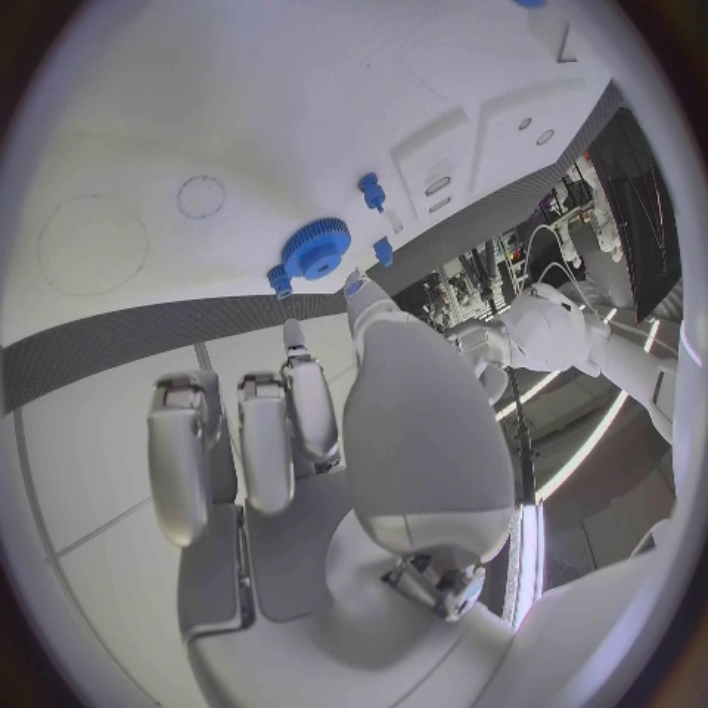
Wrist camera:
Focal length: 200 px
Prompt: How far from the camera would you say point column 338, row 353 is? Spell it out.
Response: one hundred twenty-seven centimetres

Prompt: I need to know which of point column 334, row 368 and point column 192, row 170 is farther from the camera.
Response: point column 334, row 368

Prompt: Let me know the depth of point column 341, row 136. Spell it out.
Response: eight centimetres

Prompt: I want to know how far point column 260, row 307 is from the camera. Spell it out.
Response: twenty-seven centimetres

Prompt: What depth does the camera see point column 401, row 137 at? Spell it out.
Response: nine centimetres

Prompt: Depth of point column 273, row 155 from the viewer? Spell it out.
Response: seven centimetres

